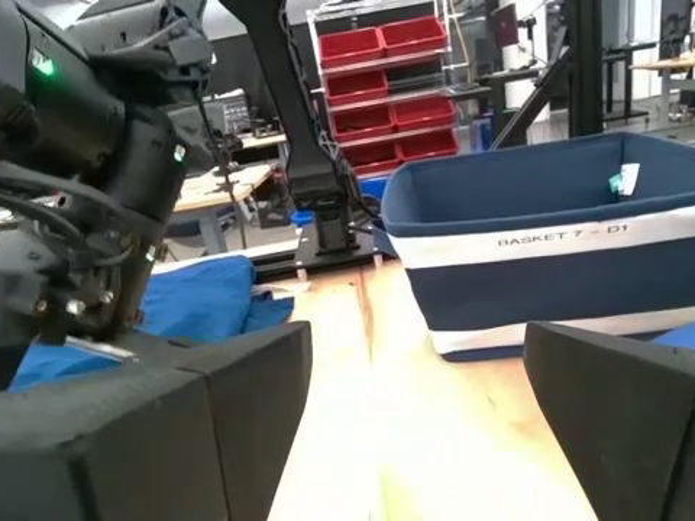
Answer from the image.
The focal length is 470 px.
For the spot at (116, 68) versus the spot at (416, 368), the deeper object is the spot at (416, 368).
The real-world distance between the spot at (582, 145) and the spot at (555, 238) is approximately 28.4cm.
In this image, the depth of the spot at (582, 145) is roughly 54.5cm.
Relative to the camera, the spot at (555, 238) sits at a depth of 32.7cm.
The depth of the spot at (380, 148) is 373.7cm.
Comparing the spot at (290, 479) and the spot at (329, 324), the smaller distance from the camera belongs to the spot at (290, 479).
